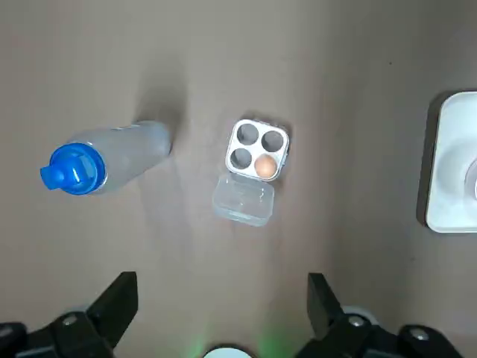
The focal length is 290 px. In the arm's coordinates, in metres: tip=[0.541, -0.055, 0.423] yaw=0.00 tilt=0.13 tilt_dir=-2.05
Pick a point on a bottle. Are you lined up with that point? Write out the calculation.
Bottle: at (98, 160)
Spot straight below the gripper: (251, 159)
Error right in the image ≈ -0.177 m
Error up in the image ≈ 0.031 m
Image right, in the arm's axes = (cos(yaw), sin(yaw)) = (cos(0.00), sin(0.00)) = (1.000, 0.000)
Image up, in the arm's axes = (-sin(yaw), cos(yaw)) = (0.000, 1.000)
Move = error right × image right + error up × image up = -0.177 × (1.000, 0.000) + 0.031 × (0.000, 1.000) = (-0.177, 0.031) m
New position = tip + move = (0.541, -0.055) + (-0.177, 0.031) = (0.364, -0.024) m
Distance to move = √((-0.177)² + 0.031²) = 0.180 m
Lined up (within 0.02 m)? 0.180 ≥ 0.02, so no
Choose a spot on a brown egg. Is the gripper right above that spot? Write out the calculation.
Brown egg: at (265, 164)
Spot straight below the gripper: (251, 159)
Error right in the image ≈ 0.026 m
Error up in the image ≈ -0.005 m
Image right, in the arm's axes = (cos(yaw), sin(yaw)) = (cos(0.00), sin(0.00)) = (1.000, 0.000)
Image up, in the arm's axes = (-sin(yaw), cos(yaw)) = (0.000, 1.000)
Move = error right × image right + error up × image up = 0.026 × (1.000, 0.000) + (-0.005) × (0.000, 1.000) = (0.026, -0.005) m
New position = tip + move = (0.541, -0.055) + (0.026, -0.005) = (0.567, -0.060) m
Distance to move = √(0.026² + (-0.005)²) = 0.026 m
Lined up (within 0.02 m)? 0.026 ≥ 0.02, so no
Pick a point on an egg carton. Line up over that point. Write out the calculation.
Egg carton: at (254, 138)
Spot straight below the gripper: (251, 159)
Error right in the image ≈ 0.005 m
Error up in the image ≈ 0.039 m
Image right, in the arm's axes = (cos(yaw), sin(yaw)) = (cos(0.00), sin(0.00)) = (1.000, 0.000)
Image up, in the arm's axes = (-sin(yaw), cos(yaw)) = (0.000, 1.000)
Move = error right × image right + error up × image up = 0.005 × (1.000, 0.000) + 0.039 × (0.000, 1.000) = (0.005, 0.039) m
New position = tip + move = (0.541, -0.055) + (0.005, 0.039) = (0.546, -0.016) m
Distance to move = √(0.005² + 0.039²) = 0.039 m
Lined up to begin with (within 0.02 m)? 0.039 ≥ 0.02, so no
